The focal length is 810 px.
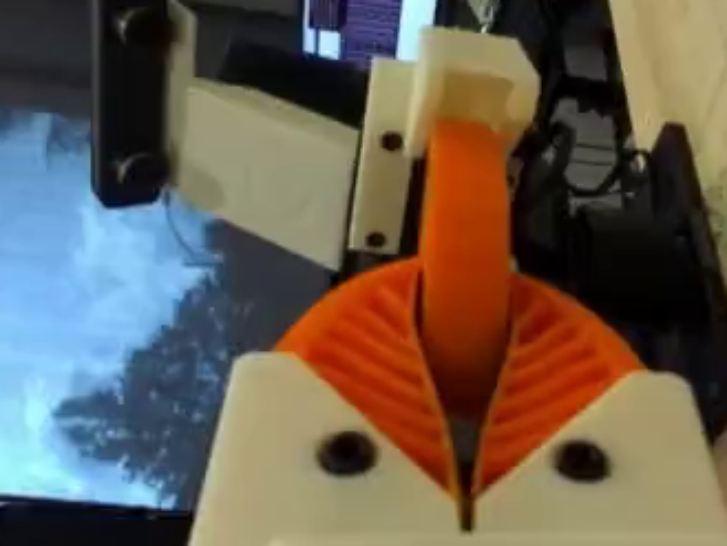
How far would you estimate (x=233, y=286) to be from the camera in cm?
263.6

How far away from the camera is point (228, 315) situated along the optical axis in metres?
2.580

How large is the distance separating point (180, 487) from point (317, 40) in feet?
4.086

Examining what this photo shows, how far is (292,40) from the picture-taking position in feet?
10.233

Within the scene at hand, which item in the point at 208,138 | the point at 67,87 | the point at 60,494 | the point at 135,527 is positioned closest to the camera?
the point at 208,138

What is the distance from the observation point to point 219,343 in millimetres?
2522

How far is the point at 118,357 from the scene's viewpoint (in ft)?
8.040

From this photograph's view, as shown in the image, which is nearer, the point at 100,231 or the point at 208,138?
the point at 208,138

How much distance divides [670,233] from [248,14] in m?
2.965

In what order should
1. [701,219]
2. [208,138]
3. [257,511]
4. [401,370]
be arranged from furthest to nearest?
[701,219], [208,138], [401,370], [257,511]

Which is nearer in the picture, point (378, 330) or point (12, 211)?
point (378, 330)

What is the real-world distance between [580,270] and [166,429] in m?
2.104

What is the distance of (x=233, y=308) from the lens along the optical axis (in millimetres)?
2592

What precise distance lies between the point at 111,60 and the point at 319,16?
1.710 metres

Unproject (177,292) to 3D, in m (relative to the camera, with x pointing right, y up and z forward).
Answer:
(-0.571, -0.059, 2.590)

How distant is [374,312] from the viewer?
147 mm

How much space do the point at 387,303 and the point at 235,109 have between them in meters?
0.200

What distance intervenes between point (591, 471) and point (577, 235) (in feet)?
1.040

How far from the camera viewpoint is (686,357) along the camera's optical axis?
0.418 m

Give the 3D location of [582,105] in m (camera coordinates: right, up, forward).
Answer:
(0.285, 0.219, 1.022)

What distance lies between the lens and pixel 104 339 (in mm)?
2474

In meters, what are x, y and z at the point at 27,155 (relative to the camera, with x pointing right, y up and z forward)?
(-1.097, 0.390, 2.766)

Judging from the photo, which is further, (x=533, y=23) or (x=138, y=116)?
(x=533, y=23)
